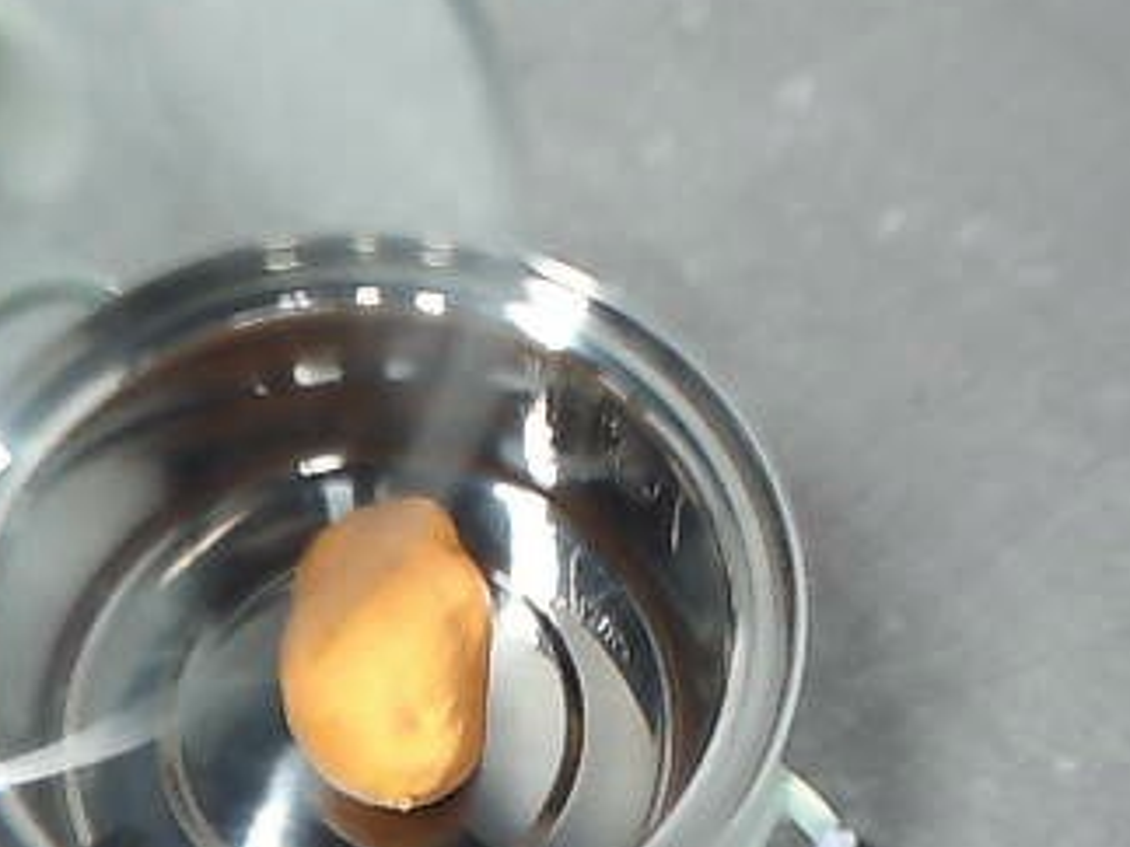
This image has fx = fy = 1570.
If the camera had to face the lid squarely, which way would it rotate, left or right? Answer in JSON.
=> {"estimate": "left"}
Scanning the photo from top to bottom, which of the lid or the orange-brown potato would you reach first? Answer in JSON.
=> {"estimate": "the lid"}
Ranked by vertical place in the image, with rank 1 nearest the top edge, which of the lid or the orange-brown potato has the higher-numbered rank? Answer in JSON.
=> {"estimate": "the orange-brown potato"}
If the box drawn around the orange-brown potato is expanded until it covers the lid too, which vertical edge of the box stays where it was, the left or right one? Answer in JSON.
=> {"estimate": "right"}
